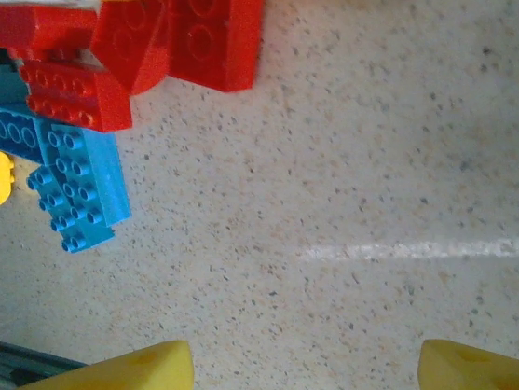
Prompt: In 3D, how far are the fingertips from the red lego located at (214, 35)?
Response: 12.1 cm

Prompt: How far is the blue brick located at (81, 236) from where the fingertips are?
Response: 22.1 cm

